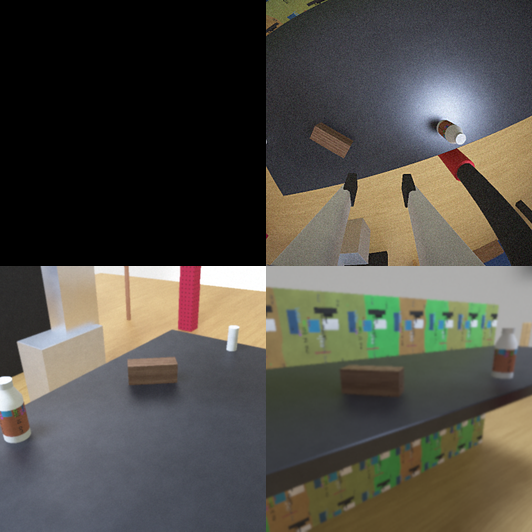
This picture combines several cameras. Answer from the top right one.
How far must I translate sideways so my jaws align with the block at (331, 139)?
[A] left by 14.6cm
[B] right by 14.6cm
A
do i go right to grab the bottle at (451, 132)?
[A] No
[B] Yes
B
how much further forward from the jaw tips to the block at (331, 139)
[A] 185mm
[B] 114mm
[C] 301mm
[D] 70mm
C
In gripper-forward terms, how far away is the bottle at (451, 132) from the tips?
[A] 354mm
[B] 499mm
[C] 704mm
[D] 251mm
D
